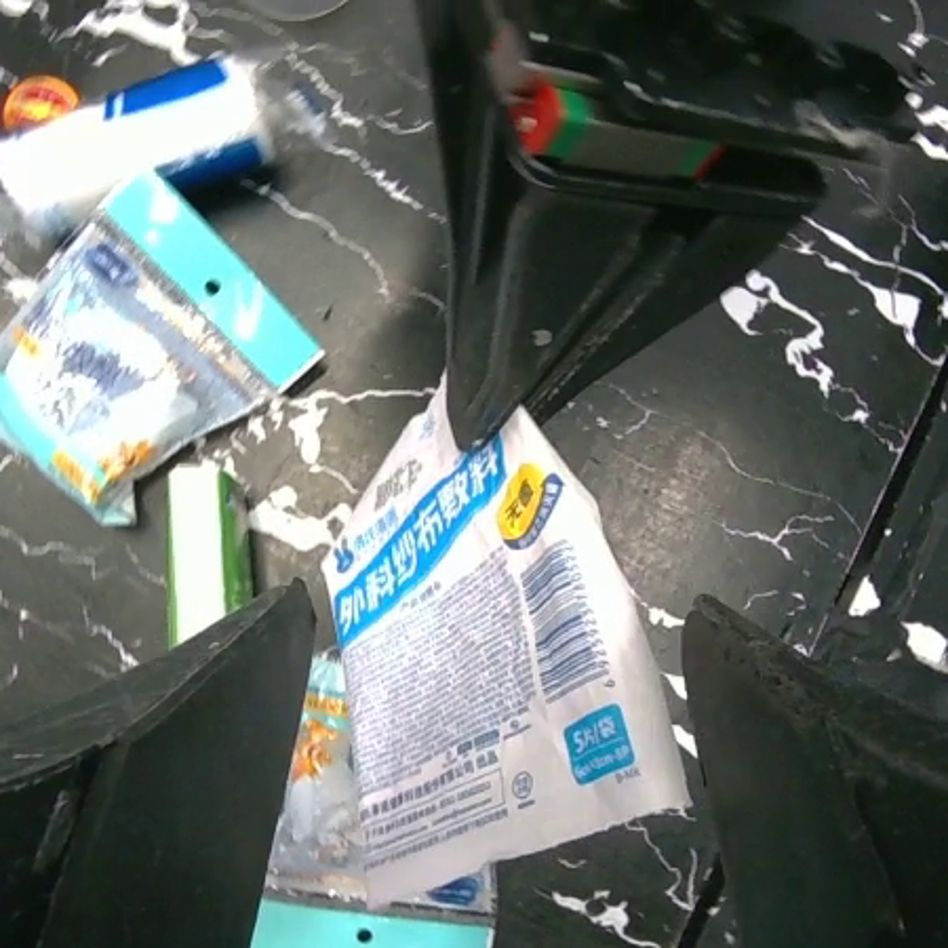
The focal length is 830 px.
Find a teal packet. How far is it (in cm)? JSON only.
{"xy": [150, 338], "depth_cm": 25.7}
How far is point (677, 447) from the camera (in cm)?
29.1
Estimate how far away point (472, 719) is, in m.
0.168
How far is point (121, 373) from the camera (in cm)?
25.3
